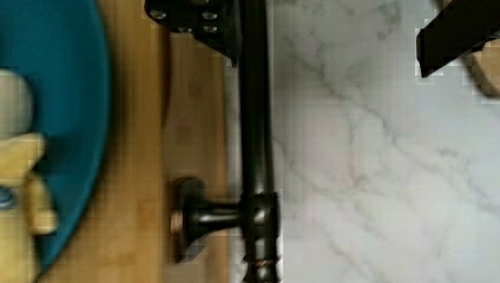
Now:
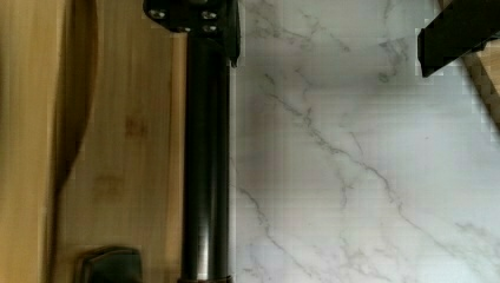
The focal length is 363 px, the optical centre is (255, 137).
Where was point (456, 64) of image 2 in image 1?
hidden
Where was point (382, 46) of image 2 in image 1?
[380, 9]
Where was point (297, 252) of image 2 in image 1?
[316, 178]
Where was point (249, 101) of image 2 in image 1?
[271, 61]
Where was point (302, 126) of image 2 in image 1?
[316, 80]
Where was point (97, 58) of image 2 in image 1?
[169, 36]
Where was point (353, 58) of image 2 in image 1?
[357, 21]
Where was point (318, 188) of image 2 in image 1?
[331, 128]
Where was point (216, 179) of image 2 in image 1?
[264, 124]
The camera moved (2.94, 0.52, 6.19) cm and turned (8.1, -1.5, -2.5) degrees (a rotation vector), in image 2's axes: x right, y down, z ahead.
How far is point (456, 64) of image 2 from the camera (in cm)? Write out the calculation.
Match in image 1: hidden, so can't triangulate
Estimated depth: about 23.7 cm
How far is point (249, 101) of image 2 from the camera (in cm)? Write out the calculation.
Match in image 1: (271, 61)
Lens distortion: small
Corrected for the turn = (271, 61) rotated by (-8.1, 1.5, 2.5) degrees = (282, 114)
Shift in x = 282 - 249 = 33 px
Pixels from centre = 282 - 255 = 27 px
Depth = (focal length * move right - pixels from centre * move ahead) / shift = (363 * 2.94 - 27 * 6.19) / 33 = (1067.22 - 167.13) / 33 = 900.09 / 33 = 27.3 cm
